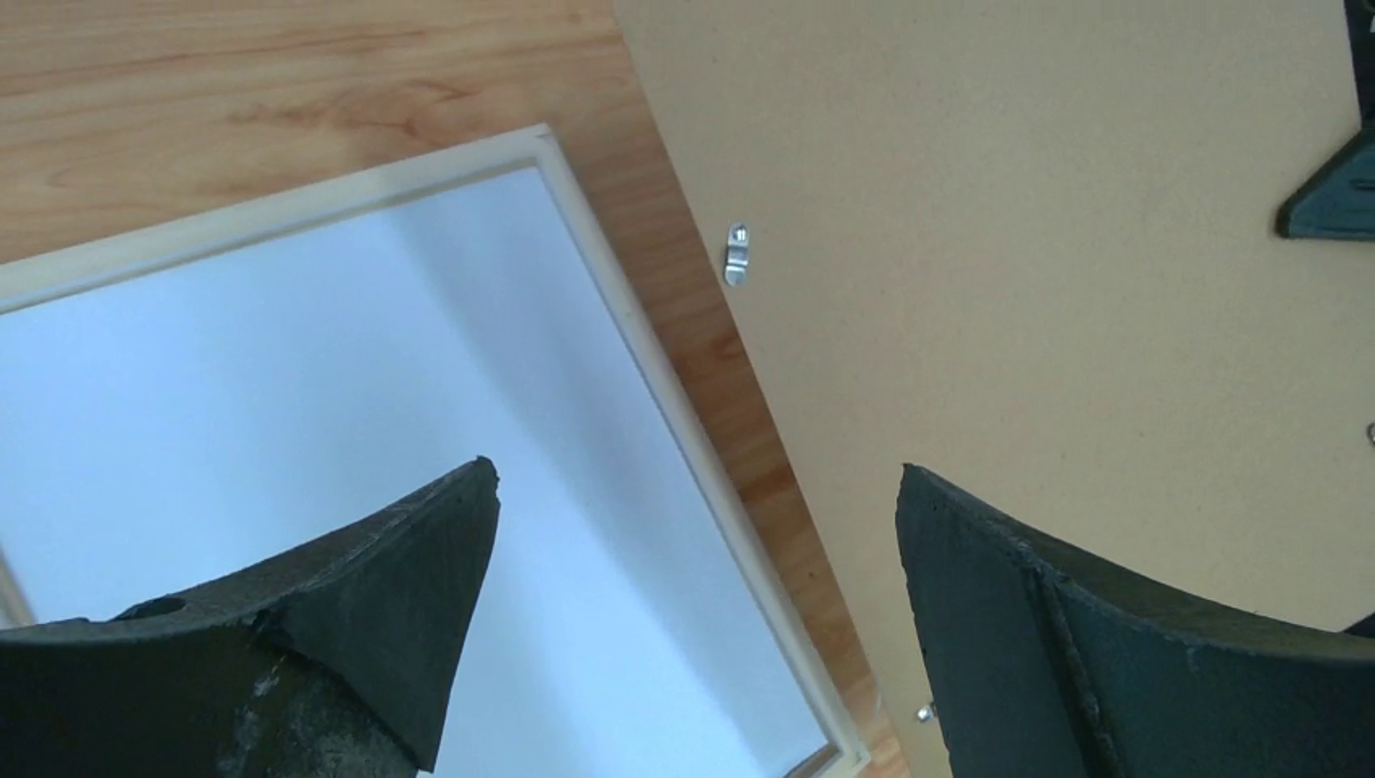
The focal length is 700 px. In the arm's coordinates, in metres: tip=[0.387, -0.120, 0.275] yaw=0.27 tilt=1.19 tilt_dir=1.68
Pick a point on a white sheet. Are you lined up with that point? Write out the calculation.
White sheet: at (325, 373)
Where the gripper would land if it went straight down: (514, 544)
Error right in the picture ≈ -0.105 m
Error up in the picture ≈ 0.082 m
Picture right, in the arm's axes = (cos(yaw), sin(yaw)) = (cos(0.27), sin(0.27)) = (0.964, 0.267)
Picture up, in the arm's axes = (-sin(yaw), cos(yaw)) = (-0.267, 0.964)
Move = error right · picture right + error up · picture up = -0.105 · (0.964, 0.267) + 0.082 · (-0.267, 0.964) = (-0.123, 0.051) m
Goal = tip + move = (0.387, -0.120) + (-0.123, 0.051) = (0.264, -0.069) m
Length of the move = √((-0.123)² + 0.051²) = 0.133 m
Lined up (within 0.02 m)? 0.133 ≥ 0.02, so no
